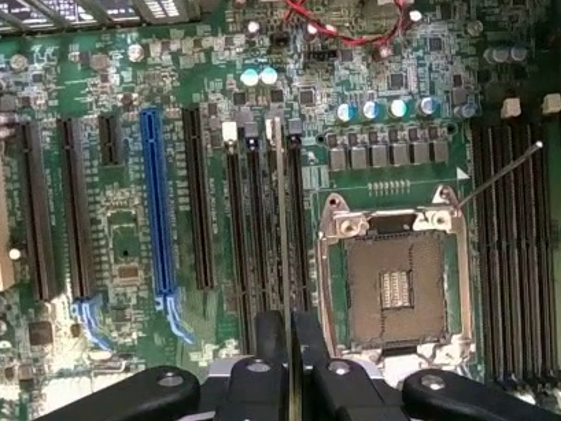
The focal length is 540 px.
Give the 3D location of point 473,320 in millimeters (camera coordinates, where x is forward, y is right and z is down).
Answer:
(291, 100, 57)

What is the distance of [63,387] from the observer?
0.27 meters

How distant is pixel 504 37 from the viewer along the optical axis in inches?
10.89

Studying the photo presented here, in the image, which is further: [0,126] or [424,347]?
[424,347]

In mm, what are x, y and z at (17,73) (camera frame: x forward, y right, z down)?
(258, -132, -69)

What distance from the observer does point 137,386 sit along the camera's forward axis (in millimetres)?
102

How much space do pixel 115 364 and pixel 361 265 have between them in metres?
0.14

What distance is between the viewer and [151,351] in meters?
0.28

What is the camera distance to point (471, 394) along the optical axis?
0.10m

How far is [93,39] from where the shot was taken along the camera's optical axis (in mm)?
260

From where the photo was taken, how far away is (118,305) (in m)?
0.28

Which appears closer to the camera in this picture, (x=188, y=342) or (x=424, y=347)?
(x=188, y=342)

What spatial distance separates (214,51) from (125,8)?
0.05 metres

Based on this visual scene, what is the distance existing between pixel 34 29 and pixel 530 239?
271 mm

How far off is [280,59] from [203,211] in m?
0.09

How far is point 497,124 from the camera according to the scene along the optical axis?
0.27 metres

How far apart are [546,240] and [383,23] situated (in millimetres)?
139

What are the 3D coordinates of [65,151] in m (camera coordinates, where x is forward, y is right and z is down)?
(0.253, -0.104, -0.028)

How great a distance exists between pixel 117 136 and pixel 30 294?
93mm

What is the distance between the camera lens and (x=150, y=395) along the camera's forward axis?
9.9cm
